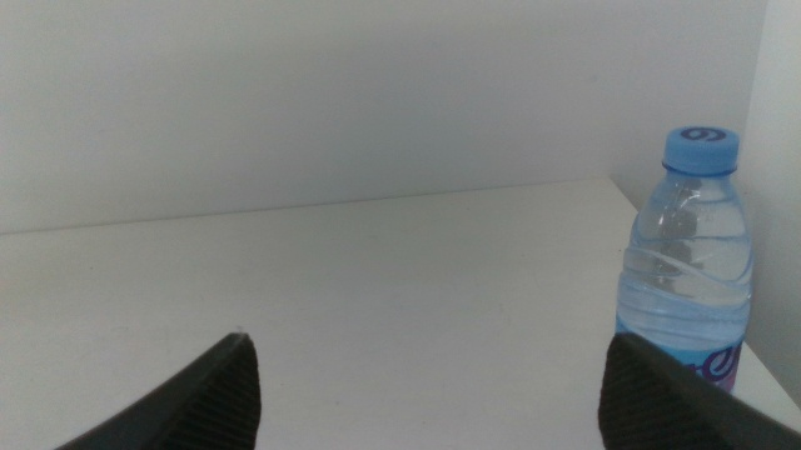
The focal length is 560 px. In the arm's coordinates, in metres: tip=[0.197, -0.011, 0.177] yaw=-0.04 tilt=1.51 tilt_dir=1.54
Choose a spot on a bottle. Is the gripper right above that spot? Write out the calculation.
Bottle: at (685, 276)
Spot straight below the gripper: below the image
Gap right in the image ≈ 0.121 m
Gap up in the image ≈ 0.141 m
Image right, in the arm's axes = (cos(yaw), sin(yaw)) = (cos(-0.04), sin(-0.04)) = (0.999, -0.040)
Image up, in the arm's axes = (-sin(yaw), cos(yaw)) = (0.040, 0.999)
Move = gap right · image right + gap up · image up = 0.121 · (0.999, -0.040) + 0.141 · (0.040, 0.999) = (0.127, 0.136) m
New position = tip + move = (0.197, -0.011) + (0.127, 0.136) = (0.324, 0.125) m
Length of the move = √(0.127² + 0.136²) = 0.186 m
Lined up (within 0.02 m)? 0.186 ≥ 0.02, so no
